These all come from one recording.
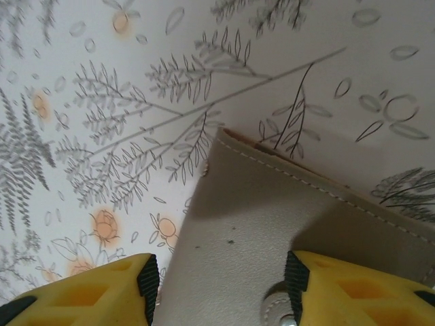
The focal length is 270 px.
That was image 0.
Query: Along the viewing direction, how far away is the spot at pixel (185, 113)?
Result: That's 0.113 meters.
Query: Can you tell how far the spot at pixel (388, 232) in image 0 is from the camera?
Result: It's 0.080 meters away.
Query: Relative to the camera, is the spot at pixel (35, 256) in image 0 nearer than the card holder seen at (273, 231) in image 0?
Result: Nope.
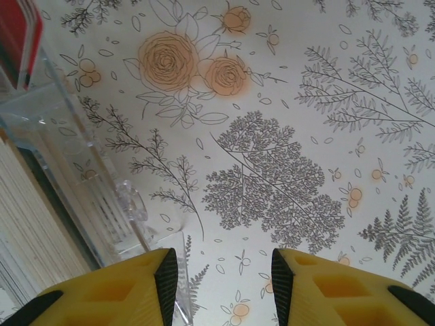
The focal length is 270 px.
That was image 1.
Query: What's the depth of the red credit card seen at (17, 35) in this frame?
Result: 0.075 meters from the camera.
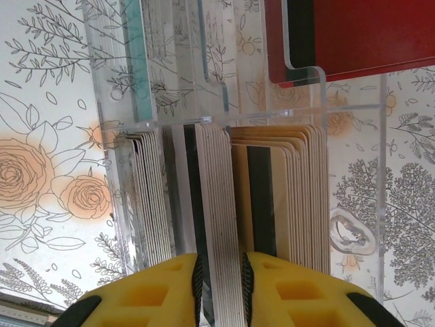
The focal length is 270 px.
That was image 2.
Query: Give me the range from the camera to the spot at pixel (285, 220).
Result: Close to 0.083 meters.
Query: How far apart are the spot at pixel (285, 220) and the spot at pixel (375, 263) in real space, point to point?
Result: Around 0.190 meters.
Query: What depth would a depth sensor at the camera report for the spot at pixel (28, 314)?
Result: About 0.154 meters.
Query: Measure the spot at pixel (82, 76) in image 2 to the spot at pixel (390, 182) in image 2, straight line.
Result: About 0.236 meters, straight-line.
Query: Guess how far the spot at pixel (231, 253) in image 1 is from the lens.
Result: Maybe 0.206 meters.
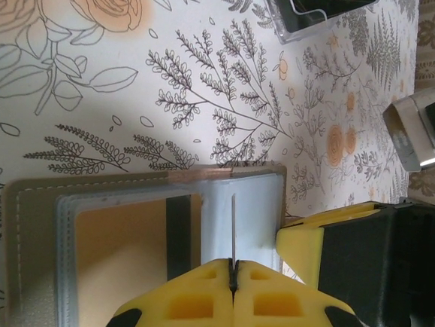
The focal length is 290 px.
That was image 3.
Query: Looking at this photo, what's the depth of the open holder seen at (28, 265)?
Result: About 0.093 meters.
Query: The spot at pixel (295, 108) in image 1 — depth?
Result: Depth: 0.199 meters.
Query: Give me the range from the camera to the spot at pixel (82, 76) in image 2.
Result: Estimated at 0.148 meters.
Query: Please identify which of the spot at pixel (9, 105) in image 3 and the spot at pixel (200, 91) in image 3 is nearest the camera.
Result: The spot at pixel (9, 105) in image 3, I think.
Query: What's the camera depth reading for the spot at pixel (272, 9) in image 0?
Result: The spot at pixel (272, 9) in image 0 sits about 0.090 meters away.
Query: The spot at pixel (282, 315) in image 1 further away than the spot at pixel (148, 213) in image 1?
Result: Nope.
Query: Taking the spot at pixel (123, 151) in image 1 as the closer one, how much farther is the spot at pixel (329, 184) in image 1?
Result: Estimated 0.030 meters.
